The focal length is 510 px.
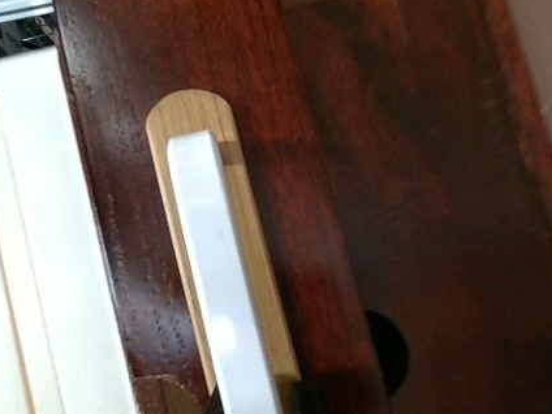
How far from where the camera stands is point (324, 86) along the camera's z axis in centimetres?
22.4

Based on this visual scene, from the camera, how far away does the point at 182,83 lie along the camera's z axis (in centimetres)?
17.6

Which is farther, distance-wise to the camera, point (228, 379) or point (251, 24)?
point (251, 24)

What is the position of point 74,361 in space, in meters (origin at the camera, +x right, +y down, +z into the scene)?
(-0.083, 0.064, 0.211)

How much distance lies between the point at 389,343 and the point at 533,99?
0.417 ft

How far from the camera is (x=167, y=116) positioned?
0.170m

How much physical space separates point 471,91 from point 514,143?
0.030 metres

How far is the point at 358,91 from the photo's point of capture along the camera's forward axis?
0.224 m

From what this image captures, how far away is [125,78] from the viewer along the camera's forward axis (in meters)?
0.178

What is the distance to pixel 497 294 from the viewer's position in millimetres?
214

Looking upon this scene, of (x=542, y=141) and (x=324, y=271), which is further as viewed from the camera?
(x=542, y=141)

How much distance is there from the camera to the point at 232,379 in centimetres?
13.5

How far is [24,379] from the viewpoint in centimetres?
21.0

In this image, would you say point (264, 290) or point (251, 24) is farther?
point (251, 24)

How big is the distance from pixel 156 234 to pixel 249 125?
1.90 inches

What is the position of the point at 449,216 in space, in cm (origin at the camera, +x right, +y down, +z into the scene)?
(7.6, 0.4, 21.8)

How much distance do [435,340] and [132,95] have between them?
0.155 m

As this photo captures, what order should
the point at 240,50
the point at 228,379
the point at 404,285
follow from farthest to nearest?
the point at 404,285
the point at 240,50
the point at 228,379

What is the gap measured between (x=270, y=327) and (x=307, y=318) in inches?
0.71

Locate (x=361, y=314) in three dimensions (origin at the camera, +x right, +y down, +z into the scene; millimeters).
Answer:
(29, 36, 168)

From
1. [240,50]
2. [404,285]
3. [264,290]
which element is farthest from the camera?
[404,285]

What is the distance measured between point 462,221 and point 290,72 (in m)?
0.102

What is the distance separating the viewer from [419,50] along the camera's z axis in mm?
227
